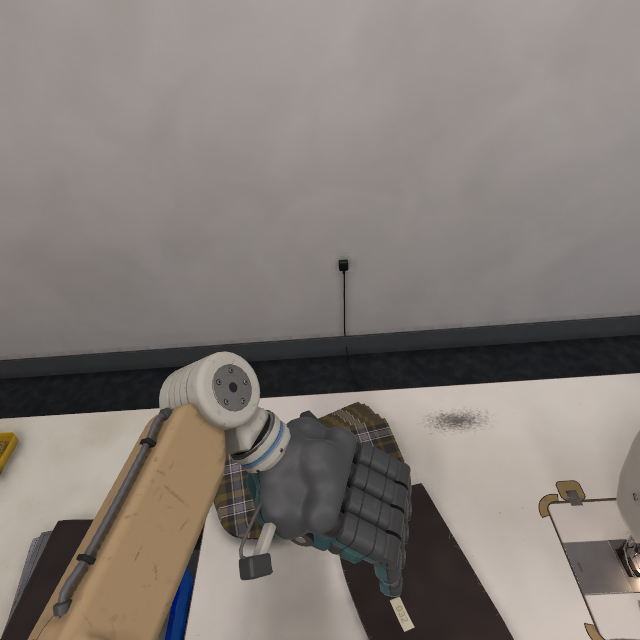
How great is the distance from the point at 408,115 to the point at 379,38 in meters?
0.23

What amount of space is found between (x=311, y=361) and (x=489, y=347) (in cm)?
74.8

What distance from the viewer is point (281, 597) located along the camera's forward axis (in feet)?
2.04

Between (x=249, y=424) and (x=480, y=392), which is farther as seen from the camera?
(x=480, y=392)

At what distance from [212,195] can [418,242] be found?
29.00 inches

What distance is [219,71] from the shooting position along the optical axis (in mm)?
1397

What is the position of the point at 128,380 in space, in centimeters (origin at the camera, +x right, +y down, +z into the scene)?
(-80.7, 25.5, 206.0)

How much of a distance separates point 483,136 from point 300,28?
0.64m

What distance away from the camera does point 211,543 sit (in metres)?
0.69

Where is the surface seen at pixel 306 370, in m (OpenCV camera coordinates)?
(-0.056, 0.209, 2.024)

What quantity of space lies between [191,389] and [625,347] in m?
2.06

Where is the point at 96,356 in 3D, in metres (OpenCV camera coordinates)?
(-0.941, 0.154, 2.057)

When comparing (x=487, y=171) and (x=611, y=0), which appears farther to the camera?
(x=487, y=171)

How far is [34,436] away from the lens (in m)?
0.92

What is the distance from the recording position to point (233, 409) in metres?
0.44

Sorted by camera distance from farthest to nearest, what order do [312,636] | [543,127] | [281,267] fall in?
[281,267] → [543,127] → [312,636]

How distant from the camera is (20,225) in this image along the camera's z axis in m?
1.69

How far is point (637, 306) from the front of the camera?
1.96 metres

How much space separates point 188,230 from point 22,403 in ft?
3.43

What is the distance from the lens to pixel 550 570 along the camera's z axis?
62.3cm

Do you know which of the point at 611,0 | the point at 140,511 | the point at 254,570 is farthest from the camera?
the point at 611,0

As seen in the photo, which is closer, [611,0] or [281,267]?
[611,0]

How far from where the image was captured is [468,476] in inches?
28.96
